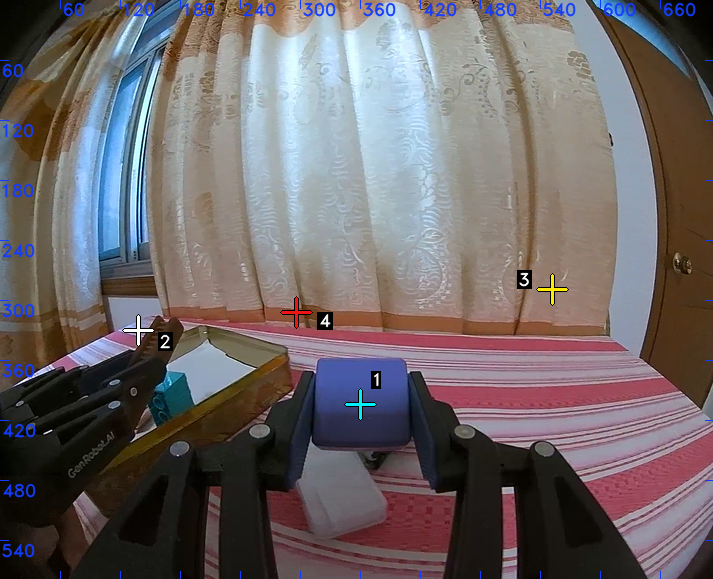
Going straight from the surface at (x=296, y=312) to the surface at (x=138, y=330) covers 40.2 cm.
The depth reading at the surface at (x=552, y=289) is 43.1 cm.
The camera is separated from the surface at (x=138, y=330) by 50.0 cm.
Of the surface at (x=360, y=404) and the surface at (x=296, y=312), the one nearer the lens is the surface at (x=360, y=404).
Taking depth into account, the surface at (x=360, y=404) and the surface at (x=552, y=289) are 50.1 cm apart.
